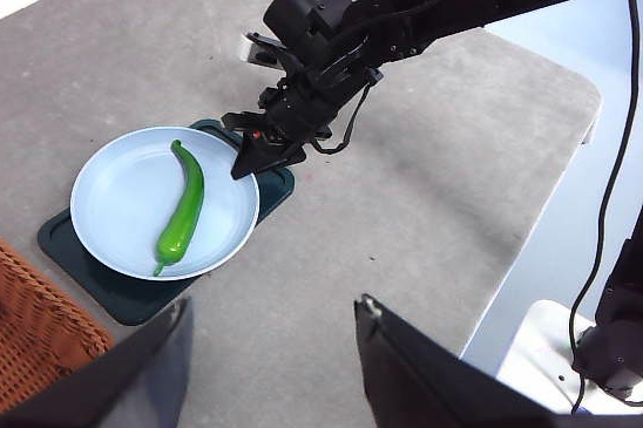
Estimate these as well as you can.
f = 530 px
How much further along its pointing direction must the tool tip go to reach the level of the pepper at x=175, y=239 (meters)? approximately 0.398 meters
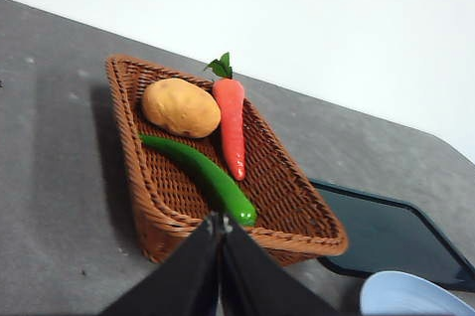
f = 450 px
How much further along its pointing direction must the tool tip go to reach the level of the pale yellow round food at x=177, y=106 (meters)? approximately 0.355 meters
